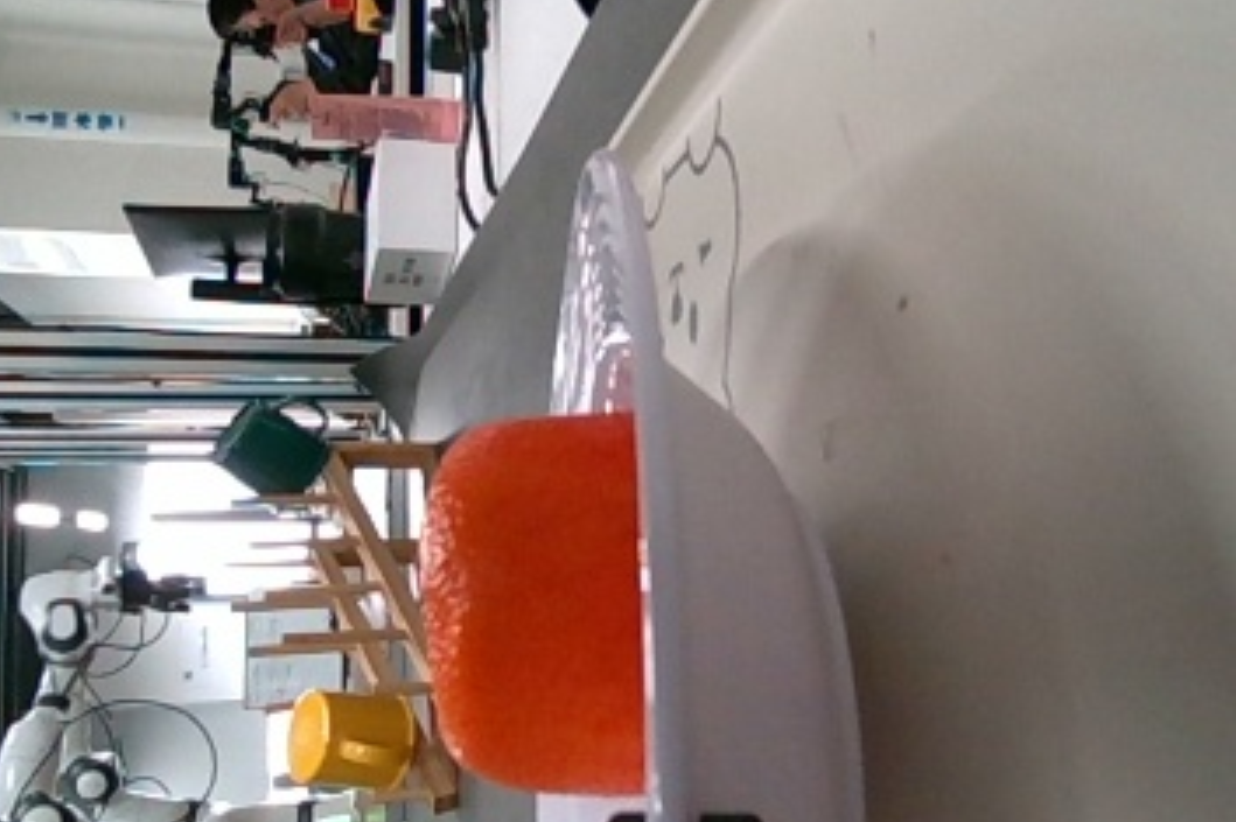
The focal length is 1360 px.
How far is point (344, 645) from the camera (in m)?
0.991
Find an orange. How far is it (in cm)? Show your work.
Position in the image: (530, 554)
Edge pixels: (527, 423), (535, 790)
Size in the image = √((535 - 527)² + (790 - 423)²) = 367 px
Physical size ≈ 5.7 cm
Distance = focal length × physical size / size in the image = 1360 × 5.7 / 367 = 21.1 cm
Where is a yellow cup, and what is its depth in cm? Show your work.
Position in the image: (351, 736)
Edge pixels: (288, 734), (414, 746)
Size in the image = √((414 - 288)² + (746 - 734)²) = 127 px
Physical size ≈ 9.1 cm
Distance = focal length × physical size / size in the image = 1360 × 9.1 / 127 = 97.4 cm
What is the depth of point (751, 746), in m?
0.164
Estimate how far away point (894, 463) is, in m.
0.220
